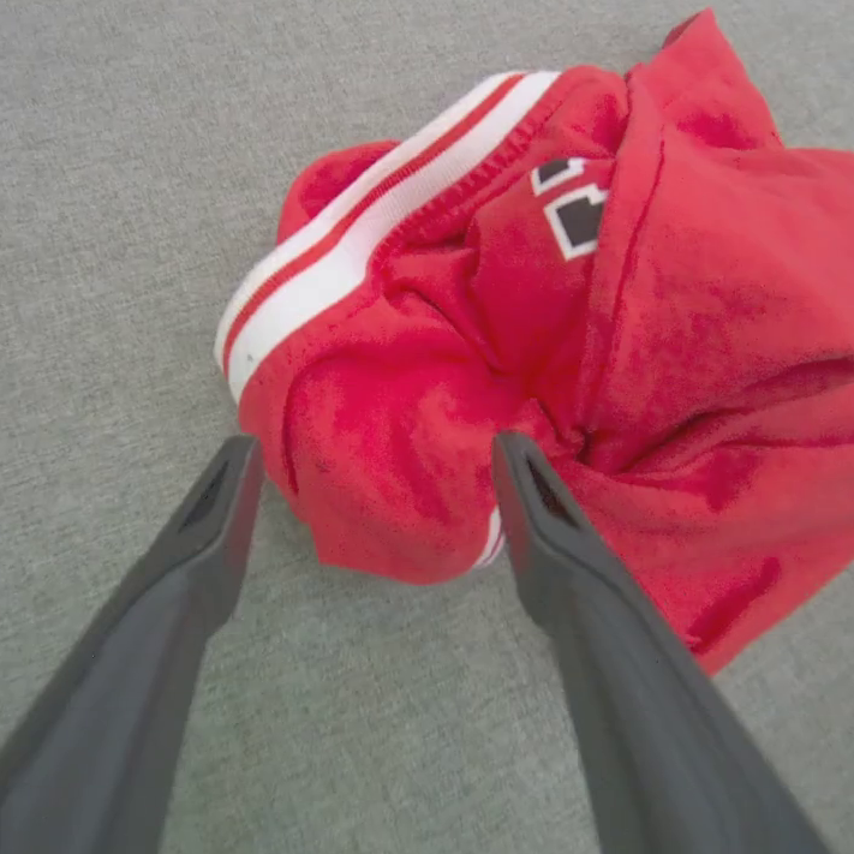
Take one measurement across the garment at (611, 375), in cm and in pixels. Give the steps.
Physical size ≈ 15.9 cm
Edges: (364, 145), (829, 577)
Size in the image = √((829 − 364)² + (577 − 145)²) = 635 px
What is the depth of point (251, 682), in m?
0.136
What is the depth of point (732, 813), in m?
0.051
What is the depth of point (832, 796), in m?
0.155
